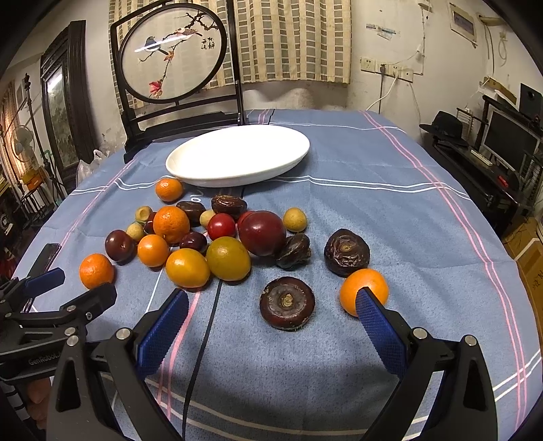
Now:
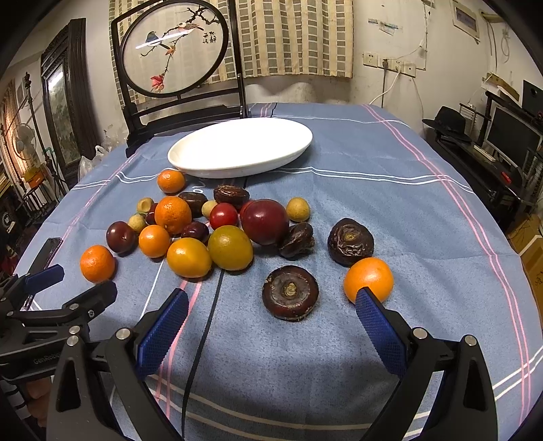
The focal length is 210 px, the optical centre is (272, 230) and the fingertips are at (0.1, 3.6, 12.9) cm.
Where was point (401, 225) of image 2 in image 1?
[396, 234]
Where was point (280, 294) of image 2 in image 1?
[277, 305]
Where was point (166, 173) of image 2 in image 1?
[164, 182]
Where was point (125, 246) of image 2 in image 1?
[124, 255]
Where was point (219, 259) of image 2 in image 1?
[217, 269]
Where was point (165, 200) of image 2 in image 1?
[164, 210]
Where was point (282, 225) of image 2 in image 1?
[279, 236]
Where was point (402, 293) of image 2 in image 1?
[397, 303]
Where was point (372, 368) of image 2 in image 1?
[367, 376]
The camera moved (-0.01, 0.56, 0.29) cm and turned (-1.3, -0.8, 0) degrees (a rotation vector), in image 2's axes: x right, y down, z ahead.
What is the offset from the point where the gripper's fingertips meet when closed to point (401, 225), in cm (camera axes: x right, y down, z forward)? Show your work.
In image 1: (396, 234)
Lens distortion: too large to triangulate
Estimated depth: about 20.4 cm
Right of the camera: about 14.6 cm
Down from the camera: about -0.6 cm
Offset = (right, down, depth) - fingertips = (14.6, -0.6, 20.4) - (0.1, 3.6, 12.9) = (14.5, -4.2, 7.5) cm
Between the fingers? no
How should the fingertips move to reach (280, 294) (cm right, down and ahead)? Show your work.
In image 1: (277, 305)
Lens distortion: small
With the camera's turn undone = (277, 305) rotated by (1.3, 0.8, 0) degrees = (280, 300)
Shift in y = 300 - 294 = 6 px, too small to triangulate
Estimated depth: about 14.6 cm
Right of the camera: about 0.6 cm
Down from the camera: about 4.6 cm
Offset = (right, down, depth) - fingertips = (0.6, 4.6, 14.6) - (0.1, 3.6, 12.9) = (0.5, 1.0, 1.7) cm
Between the fingers? maybe
